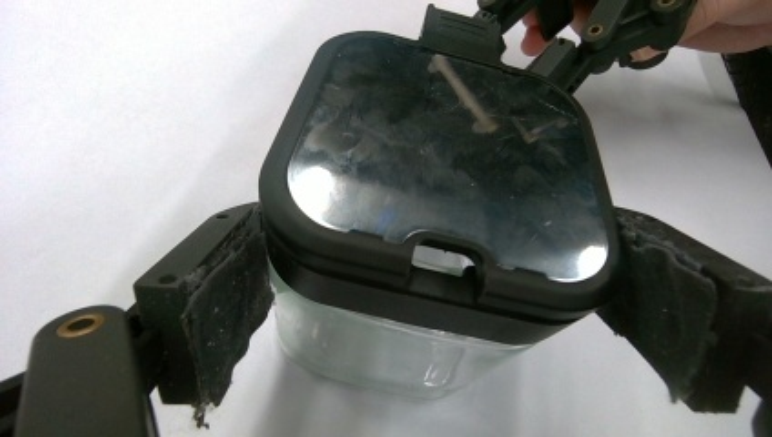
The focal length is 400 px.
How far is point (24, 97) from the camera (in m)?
0.18
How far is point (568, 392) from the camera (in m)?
0.15
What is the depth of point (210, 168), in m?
0.18
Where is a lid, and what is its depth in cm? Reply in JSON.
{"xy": [432, 153], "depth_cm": 8.5}
